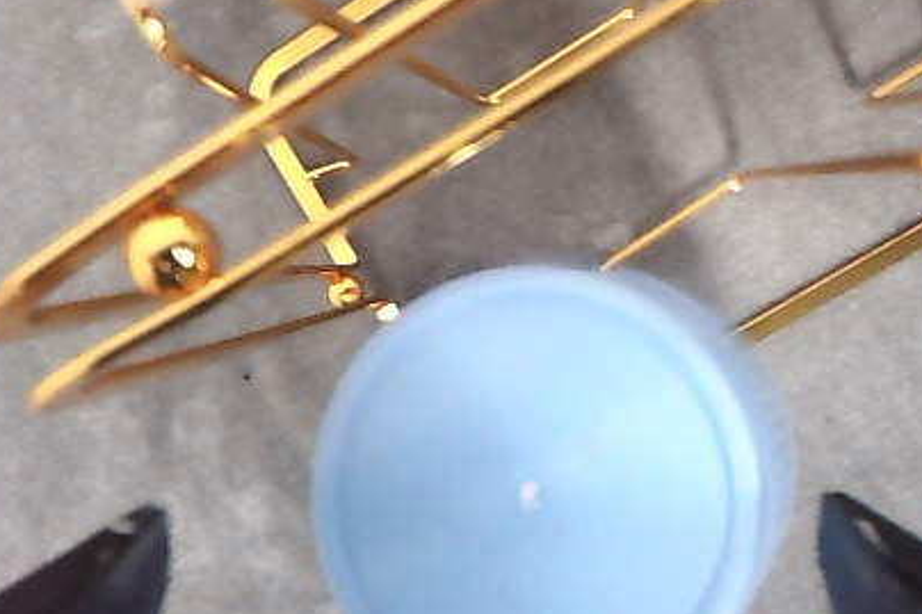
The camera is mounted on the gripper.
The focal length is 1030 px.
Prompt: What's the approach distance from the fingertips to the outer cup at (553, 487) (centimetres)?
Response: 0.7 cm

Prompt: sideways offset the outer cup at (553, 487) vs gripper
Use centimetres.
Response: Right 0.6 cm

